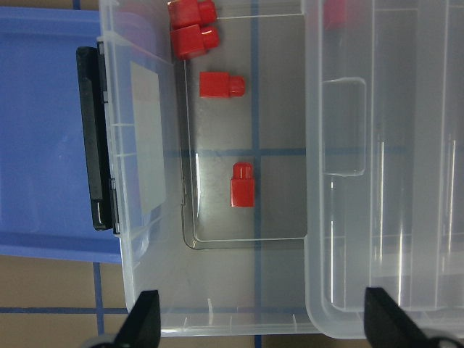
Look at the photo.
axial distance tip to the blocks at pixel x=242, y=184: 27.8 centimetres
